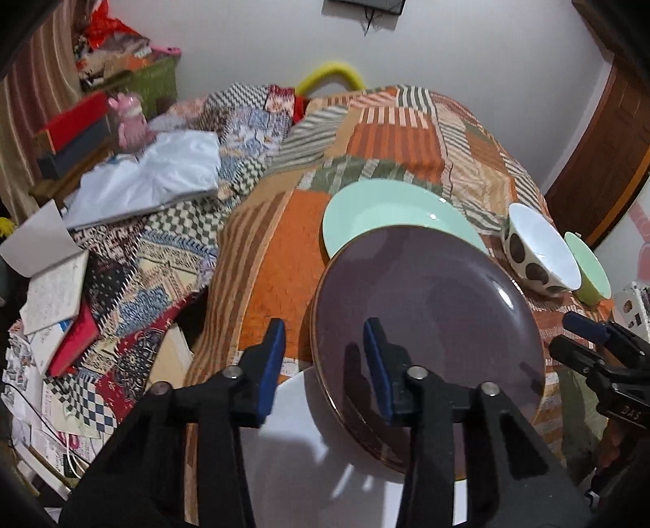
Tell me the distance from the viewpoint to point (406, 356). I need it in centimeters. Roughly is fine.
9
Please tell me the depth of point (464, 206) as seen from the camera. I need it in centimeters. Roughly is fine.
31
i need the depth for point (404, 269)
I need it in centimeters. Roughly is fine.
18
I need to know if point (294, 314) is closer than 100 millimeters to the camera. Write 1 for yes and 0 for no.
0
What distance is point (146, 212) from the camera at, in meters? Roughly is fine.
0.38
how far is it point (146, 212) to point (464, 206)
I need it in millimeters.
542
